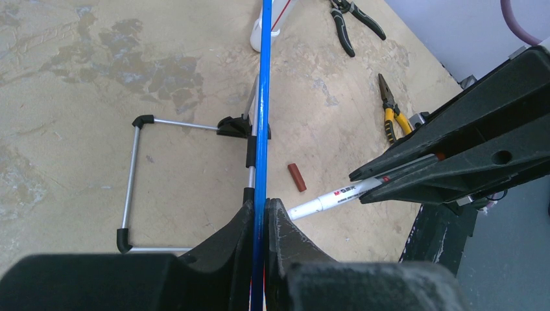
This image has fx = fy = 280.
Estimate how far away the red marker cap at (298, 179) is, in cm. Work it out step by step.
True span ~ 4.1 cm
Opposite edges: (291, 164), (303, 190)
Span in pixels = sqrt((303 - 291)**2 + (190 - 164)**2) = 29 px
Distance = focal length * true span / span in pixels = 280 * 4.1 / 29 = 39.6 cm
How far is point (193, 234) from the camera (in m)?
0.321
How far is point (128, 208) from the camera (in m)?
0.299
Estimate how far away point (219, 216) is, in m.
0.339
